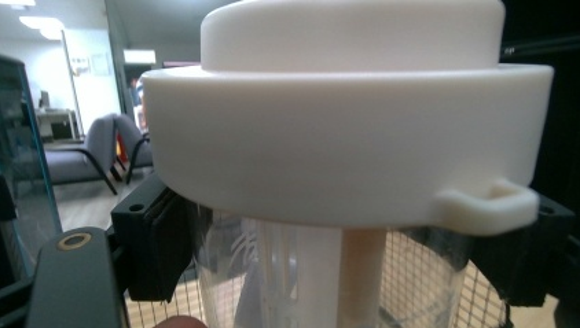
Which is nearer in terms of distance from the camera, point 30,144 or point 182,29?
point 30,144

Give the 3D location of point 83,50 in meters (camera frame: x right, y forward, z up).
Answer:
(-2.585, 3.699, 1.426)

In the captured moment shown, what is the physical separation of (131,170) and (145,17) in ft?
5.891

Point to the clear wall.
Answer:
[274, 282]

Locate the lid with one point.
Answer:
(342, 117)

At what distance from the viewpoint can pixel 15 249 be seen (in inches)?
44.67

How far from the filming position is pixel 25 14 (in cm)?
323.9

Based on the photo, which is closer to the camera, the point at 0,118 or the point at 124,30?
the point at 0,118

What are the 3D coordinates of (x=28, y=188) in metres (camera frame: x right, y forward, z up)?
(-1.182, 1.335, -0.112)

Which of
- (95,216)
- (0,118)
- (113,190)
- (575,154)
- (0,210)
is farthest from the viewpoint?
(113,190)

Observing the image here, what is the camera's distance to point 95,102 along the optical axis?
12.319 feet

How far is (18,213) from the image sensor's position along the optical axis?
1.247m

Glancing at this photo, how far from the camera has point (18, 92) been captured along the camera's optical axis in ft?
4.351

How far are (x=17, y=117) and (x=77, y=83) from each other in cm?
296.1

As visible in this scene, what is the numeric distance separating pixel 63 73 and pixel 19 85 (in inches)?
114.24

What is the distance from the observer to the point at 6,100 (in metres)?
1.233

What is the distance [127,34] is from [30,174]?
3006 mm

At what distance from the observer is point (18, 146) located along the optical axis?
1.293 m

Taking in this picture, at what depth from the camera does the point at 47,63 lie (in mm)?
3555
